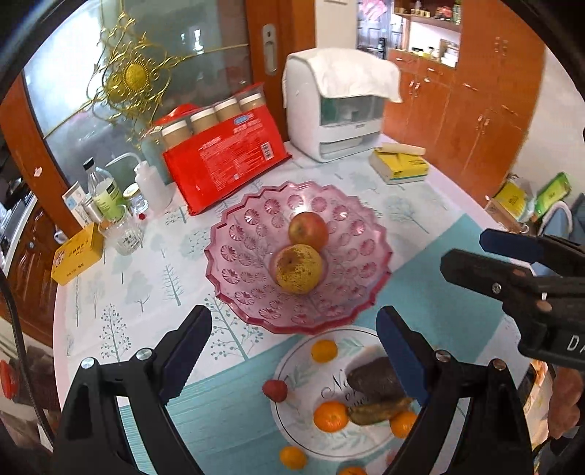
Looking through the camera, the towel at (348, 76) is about 15 inches away.
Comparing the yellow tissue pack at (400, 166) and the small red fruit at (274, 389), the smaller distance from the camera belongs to the small red fruit.
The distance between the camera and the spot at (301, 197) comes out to 16 inches.
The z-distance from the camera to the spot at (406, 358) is 3 inches.
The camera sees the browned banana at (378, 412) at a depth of 8 inches.
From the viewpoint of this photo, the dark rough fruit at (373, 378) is 9 inches away.
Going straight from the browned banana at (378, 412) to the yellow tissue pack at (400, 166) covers 20 inches.
